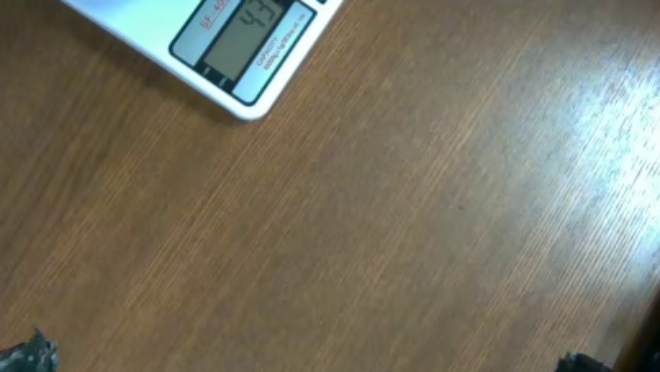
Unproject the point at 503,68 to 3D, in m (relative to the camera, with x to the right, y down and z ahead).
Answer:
(0.105, -0.072, 0.327)

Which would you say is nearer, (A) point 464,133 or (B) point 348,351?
(B) point 348,351

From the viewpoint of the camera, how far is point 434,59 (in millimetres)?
324

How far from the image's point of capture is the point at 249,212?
0.990 feet

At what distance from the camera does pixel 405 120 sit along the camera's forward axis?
317 mm

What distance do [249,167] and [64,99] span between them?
0.113 m

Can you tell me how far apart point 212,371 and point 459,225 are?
0.162m

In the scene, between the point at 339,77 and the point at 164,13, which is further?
the point at 339,77

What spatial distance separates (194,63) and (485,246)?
7.70 inches

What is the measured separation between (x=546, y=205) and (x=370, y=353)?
13.5 cm

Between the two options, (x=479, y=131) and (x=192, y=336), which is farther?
(x=479, y=131)

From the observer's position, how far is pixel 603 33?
1.103ft

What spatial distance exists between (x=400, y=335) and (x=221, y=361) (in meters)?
0.101

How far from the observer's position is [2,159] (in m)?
0.292

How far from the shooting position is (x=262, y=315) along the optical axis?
295 millimetres

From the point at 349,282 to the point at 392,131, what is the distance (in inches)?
3.59

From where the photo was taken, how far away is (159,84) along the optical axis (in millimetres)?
306

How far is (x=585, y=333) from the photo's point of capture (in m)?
0.312

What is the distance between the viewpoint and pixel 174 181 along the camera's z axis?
0.300 m

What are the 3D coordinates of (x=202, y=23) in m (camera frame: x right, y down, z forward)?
(-0.071, -0.089, 0.292)

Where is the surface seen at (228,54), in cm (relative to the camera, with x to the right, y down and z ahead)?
(-5.6, -7.2, 29.3)
